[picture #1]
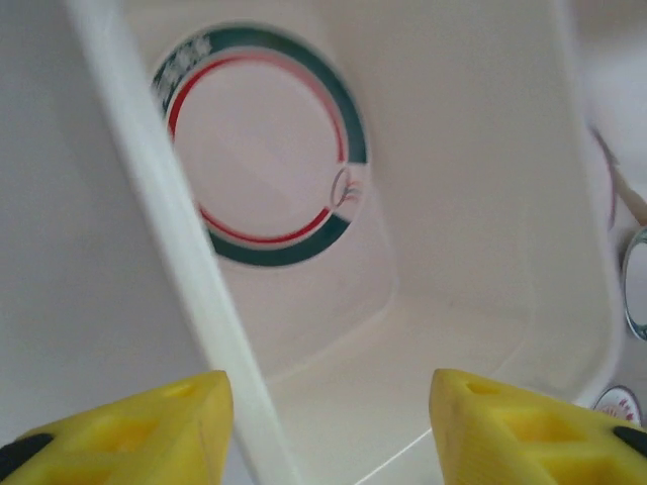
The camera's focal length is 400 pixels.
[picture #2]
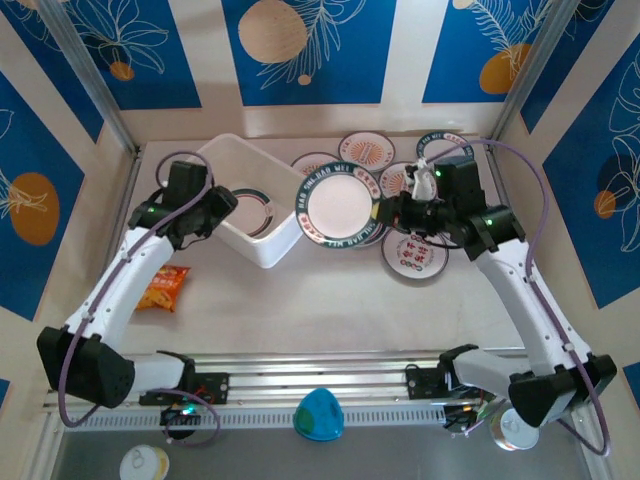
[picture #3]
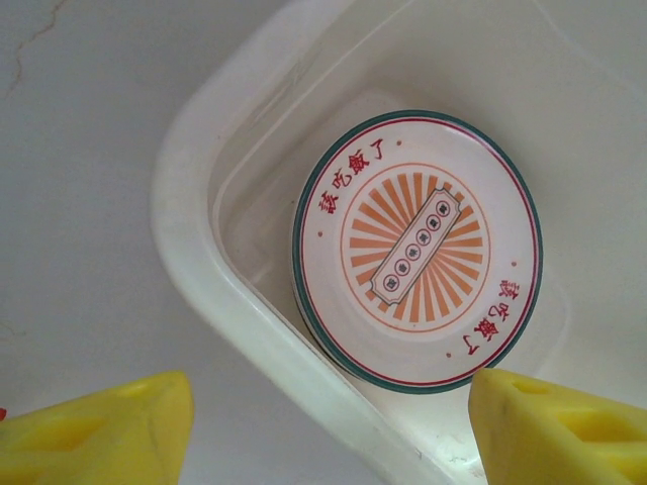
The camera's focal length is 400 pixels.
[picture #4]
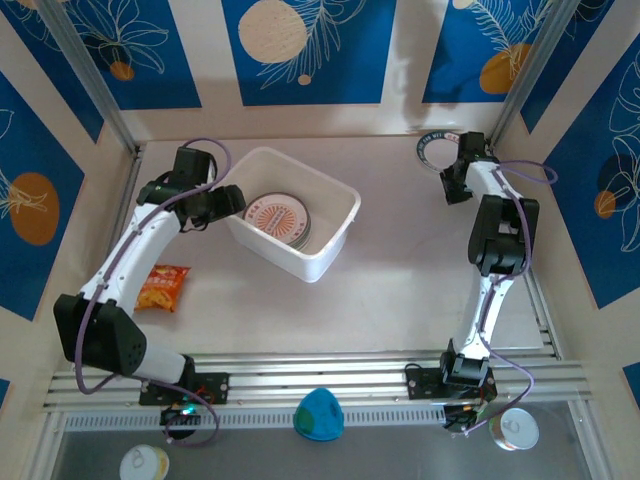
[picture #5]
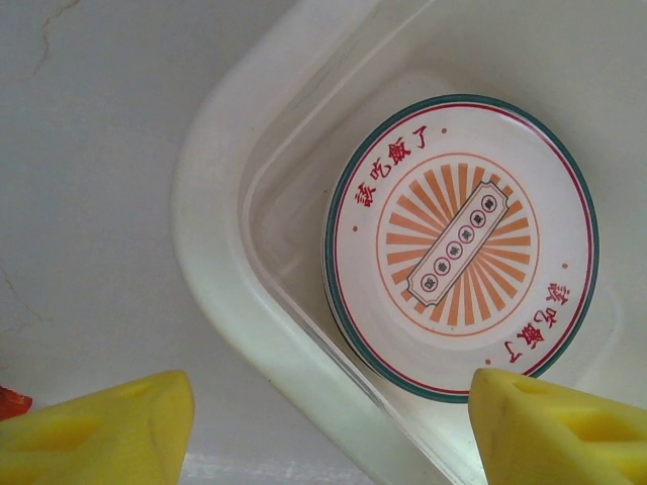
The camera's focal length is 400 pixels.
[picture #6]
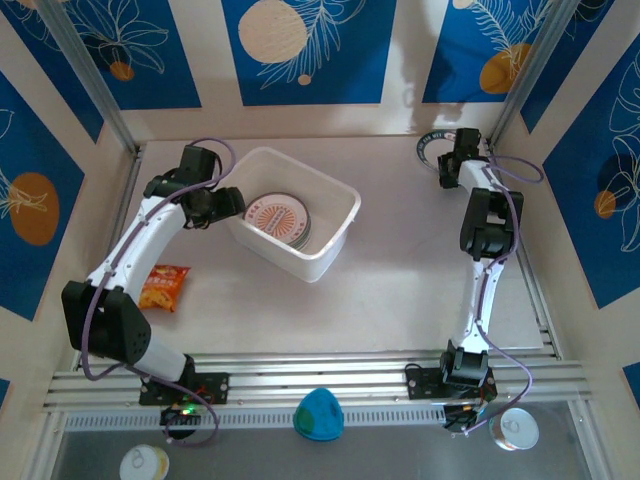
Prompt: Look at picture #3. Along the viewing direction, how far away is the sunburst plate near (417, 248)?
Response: 26.7 cm.

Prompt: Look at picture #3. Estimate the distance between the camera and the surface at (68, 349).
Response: 24.3 cm.

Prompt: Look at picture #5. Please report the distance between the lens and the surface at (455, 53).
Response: 27.6 cm.

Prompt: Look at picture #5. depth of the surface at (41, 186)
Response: 23.4 cm.

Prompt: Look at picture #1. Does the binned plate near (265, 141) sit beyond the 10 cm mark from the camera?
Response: Yep.

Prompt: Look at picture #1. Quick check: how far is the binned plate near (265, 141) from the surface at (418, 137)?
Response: 11.5 cm.

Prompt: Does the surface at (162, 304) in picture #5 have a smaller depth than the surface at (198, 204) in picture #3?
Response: Nope.

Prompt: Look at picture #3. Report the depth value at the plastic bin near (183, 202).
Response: 10.1 cm.

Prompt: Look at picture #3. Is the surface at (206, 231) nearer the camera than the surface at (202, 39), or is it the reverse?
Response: The surface at (206, 231).

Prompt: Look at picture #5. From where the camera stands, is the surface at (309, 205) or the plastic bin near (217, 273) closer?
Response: The plastic bin near (217, 273).

